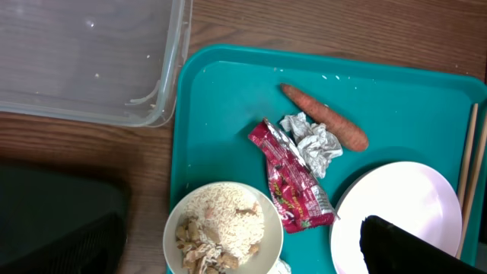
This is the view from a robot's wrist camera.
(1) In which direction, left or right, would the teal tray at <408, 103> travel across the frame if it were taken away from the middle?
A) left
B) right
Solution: B) right
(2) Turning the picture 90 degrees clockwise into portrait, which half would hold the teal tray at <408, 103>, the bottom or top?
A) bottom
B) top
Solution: A) bottom
